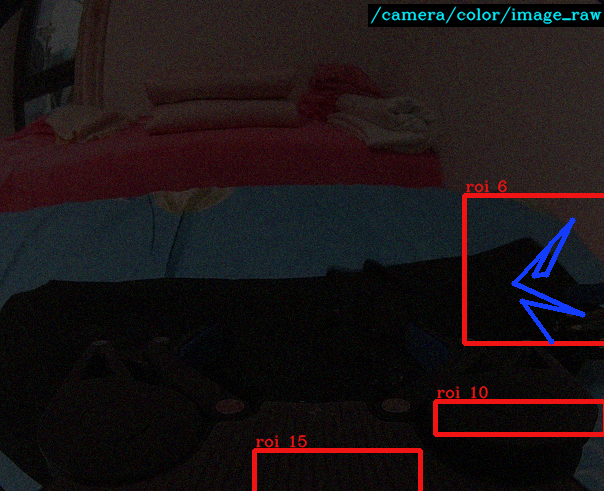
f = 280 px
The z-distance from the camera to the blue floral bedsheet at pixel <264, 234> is 26.2 centimeters.
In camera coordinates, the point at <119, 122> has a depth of 82.2 centimeters.
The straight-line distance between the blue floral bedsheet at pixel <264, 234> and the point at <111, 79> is 145.4 centimeters.
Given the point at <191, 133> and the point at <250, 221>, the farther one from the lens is the point at <191, 133>.
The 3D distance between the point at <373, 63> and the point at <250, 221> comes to 141.4 centimeters.
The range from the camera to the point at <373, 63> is 122.3 centimeters.
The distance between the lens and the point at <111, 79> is 93.1 centimeters.
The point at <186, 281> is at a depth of 17.5 centimeters.
